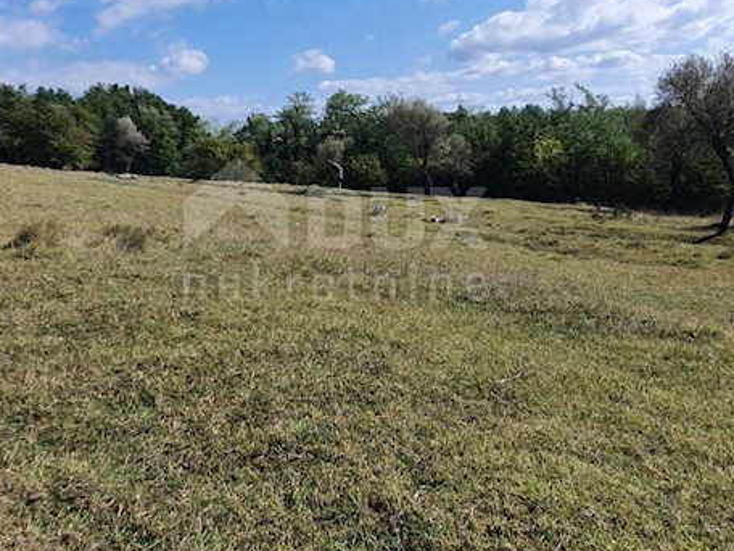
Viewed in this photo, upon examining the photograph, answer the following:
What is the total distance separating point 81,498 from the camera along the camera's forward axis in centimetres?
466

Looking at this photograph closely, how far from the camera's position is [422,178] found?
55.3 meters

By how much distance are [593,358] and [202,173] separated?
6943 centimetres

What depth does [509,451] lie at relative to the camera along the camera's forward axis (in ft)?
18.3

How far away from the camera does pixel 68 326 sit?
29.3 ft

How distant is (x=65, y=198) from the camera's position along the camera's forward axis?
27.3 m

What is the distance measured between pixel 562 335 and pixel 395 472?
15.9 feet

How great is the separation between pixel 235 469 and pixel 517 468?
219 cm

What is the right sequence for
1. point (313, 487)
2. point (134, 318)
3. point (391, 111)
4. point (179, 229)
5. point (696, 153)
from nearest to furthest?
1. point (313, 487)
2. point (134, 318)
3. point (179, 229)
4. point (696, 153)
5. point (391, 111)

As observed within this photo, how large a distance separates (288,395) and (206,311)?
11.4 ft

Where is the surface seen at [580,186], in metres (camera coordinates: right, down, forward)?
(16.64, -7.29, 52.34)

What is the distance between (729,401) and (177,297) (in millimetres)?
7806

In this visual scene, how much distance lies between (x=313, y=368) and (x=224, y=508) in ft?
9.91

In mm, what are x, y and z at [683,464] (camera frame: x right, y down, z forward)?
(2467, 1462, 5426)

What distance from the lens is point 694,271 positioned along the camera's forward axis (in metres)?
15.7

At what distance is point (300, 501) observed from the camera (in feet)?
15.6

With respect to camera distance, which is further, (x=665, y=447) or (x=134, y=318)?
(x=134, y=318)

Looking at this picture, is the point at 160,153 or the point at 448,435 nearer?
the point at 448,435

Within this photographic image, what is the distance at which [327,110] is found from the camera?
7388cm

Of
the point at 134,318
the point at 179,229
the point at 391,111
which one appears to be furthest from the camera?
the point at 391,111

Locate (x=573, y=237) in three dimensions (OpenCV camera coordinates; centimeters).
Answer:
(656, -131, 2140)

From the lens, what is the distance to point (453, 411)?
21.1 feet

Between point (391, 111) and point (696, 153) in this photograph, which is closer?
point (696, 153)
